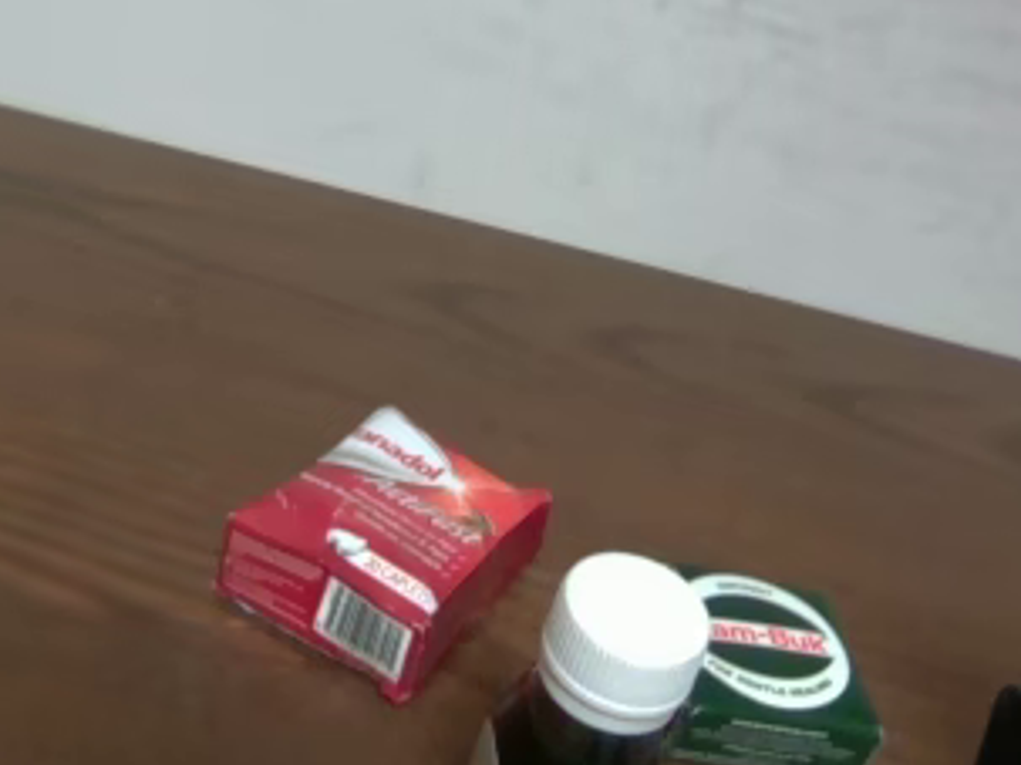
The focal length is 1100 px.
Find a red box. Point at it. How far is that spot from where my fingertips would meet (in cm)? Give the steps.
Where the fingertips would meet: pixel (423, 750), depth ≈ 9.5 cm
Red box: pixel (375, 551), depth ≈ 31.8 cm
Forward = object depth - fingertip depth = 31.8 - 9.5 = 22.3 cm
Right of the fingertips ≈ -1.6 cm
Down from the fingertips ≈ 2.1 cm
Straight-line distance = sqrt(forward^2 + right^2 + down^2) = sqrt(22.3^2 + (-1.6)^2 + 2.1^2) = 22.5 cm
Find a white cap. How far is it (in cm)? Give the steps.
Position in the image: (631, 618)
Edges: (590, 722), (657, 564)
Apparent size = sqrt((657 - 590)^2 + (722 - 564)^2) = 172 px
True size ≈ 3.4 cm
Depth = focal length * true size / apparent size = 1100 * 3.4 / 172 = 21.7 cm
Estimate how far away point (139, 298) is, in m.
0.48
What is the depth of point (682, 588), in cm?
21.5
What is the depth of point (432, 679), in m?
0.33
